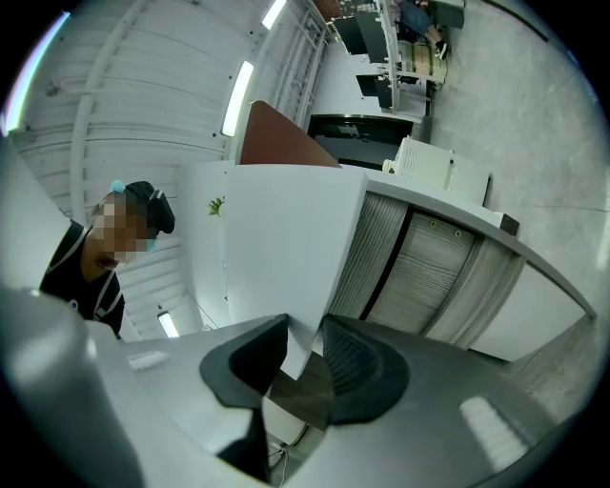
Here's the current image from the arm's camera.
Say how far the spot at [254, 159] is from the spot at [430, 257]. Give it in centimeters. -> It comes to 24.1 centimeters.
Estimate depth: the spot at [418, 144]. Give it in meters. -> Its depth is about 0.498 meters.
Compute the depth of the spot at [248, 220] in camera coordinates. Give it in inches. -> It's roughly 4.3 inches from the lens.
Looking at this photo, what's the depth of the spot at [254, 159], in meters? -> It's roughly 0.166 meters from the lens.
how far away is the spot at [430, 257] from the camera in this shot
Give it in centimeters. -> About 12.8 centimeters from the camera.
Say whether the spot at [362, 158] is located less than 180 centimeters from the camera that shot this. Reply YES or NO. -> NO
